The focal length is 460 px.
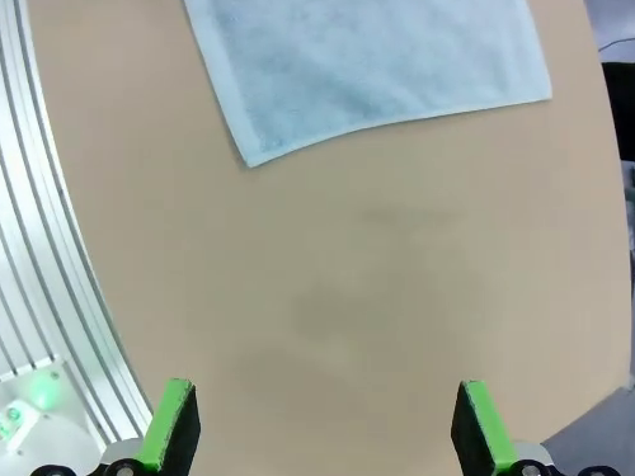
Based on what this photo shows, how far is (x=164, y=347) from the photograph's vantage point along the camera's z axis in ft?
1.227

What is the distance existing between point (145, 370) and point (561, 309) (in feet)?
1.501

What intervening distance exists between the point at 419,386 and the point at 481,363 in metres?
0.078

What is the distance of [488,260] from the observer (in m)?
0.449

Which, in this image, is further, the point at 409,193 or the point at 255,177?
the point at 409,193

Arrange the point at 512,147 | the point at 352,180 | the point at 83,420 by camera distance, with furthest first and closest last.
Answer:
the point at 83,420 > the point at 512,147 > the point at 352,180

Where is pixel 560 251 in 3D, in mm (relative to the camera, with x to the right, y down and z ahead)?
(278, 14, 476)

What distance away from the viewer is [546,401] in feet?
1.666

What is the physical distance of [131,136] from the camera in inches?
13.59

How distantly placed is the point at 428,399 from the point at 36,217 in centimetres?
47.4

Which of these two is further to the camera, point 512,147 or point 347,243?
point 512,147

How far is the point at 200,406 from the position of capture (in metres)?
0.389

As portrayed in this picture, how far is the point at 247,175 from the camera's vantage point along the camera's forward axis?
1.230ft

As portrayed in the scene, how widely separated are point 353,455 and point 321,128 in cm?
32.3

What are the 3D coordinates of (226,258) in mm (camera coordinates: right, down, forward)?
(-76, 17, 379)

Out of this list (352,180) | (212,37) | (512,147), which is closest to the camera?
(212,37)

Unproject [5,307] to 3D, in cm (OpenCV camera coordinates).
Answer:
(-36.8, 7.7, 45.1)

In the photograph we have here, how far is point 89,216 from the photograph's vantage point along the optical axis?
13.55 inches

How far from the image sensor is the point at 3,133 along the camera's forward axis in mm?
427

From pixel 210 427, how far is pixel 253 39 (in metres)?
0.345

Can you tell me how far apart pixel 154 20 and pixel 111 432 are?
1.536 feet

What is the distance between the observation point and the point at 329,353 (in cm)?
41.5

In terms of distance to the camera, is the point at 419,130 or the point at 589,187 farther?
the point at 589,187
